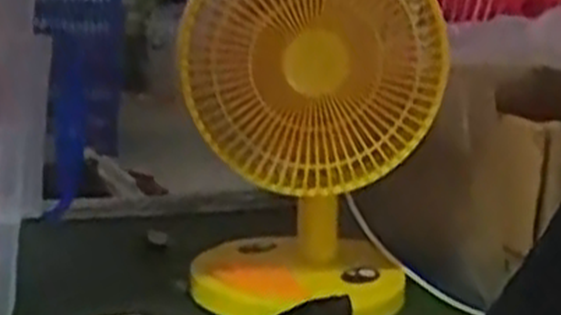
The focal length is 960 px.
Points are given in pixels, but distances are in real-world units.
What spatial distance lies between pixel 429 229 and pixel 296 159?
0.628ft

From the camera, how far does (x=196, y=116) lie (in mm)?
757

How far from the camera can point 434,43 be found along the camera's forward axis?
79.2 cm

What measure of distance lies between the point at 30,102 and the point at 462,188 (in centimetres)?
37.4

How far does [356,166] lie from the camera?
0.792m

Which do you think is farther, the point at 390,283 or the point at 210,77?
the point at 390,283

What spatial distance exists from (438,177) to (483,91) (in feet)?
0.325

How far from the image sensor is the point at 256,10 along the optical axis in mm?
751

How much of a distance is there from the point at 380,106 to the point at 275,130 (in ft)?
0.290

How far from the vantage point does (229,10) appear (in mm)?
729

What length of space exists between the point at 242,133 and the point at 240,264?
0.173 m

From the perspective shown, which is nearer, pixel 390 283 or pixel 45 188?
pixel 45 188

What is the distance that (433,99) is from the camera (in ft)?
2.620

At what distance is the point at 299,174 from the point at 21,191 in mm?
222

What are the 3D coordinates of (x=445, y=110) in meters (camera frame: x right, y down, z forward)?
(0.137, -0.039, 0.791)

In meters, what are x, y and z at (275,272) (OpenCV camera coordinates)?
(-0.004, 0.106, 0.884)

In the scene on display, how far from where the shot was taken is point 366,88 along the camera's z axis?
78.6 centimetres

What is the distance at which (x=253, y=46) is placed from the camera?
2.484ft

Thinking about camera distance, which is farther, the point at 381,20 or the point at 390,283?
the point at 390,283

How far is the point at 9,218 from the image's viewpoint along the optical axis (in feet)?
2.320

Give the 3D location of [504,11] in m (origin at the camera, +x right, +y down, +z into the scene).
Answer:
(0.546, -0.356, 2.329)
